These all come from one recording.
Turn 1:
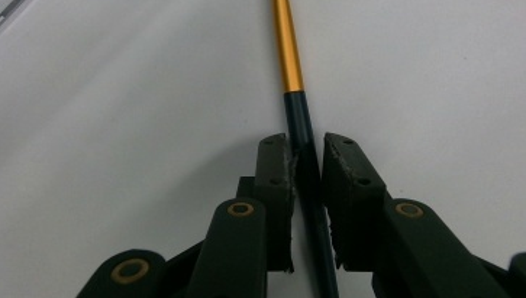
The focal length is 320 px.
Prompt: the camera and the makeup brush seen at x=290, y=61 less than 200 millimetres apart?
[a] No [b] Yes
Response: b

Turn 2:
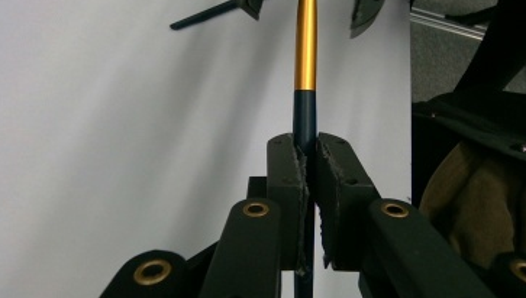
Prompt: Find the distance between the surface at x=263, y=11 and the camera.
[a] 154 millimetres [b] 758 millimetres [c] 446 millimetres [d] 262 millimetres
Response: d

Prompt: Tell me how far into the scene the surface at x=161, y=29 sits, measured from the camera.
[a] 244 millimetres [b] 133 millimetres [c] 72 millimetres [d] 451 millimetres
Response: a

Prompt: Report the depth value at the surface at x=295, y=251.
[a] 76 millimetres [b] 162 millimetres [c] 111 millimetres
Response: a

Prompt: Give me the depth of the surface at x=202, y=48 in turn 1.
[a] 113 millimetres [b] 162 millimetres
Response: a

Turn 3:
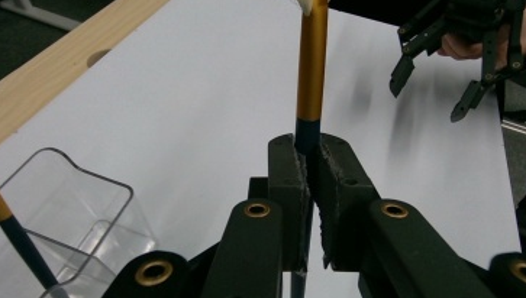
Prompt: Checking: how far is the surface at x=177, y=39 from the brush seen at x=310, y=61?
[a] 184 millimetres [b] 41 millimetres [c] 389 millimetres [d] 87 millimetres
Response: c

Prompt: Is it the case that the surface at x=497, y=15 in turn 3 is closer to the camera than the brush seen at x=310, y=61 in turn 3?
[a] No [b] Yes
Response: a

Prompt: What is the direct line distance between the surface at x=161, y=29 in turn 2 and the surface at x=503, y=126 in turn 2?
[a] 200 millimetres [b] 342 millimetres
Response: b

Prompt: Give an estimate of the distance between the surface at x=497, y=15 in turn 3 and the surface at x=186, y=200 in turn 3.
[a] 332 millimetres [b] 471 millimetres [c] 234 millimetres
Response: a

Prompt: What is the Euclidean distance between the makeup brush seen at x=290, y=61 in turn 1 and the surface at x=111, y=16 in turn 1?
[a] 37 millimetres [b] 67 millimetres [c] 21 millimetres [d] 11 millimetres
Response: b

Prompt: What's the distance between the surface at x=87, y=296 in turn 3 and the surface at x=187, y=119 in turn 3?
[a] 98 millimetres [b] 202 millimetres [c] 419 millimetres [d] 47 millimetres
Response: b

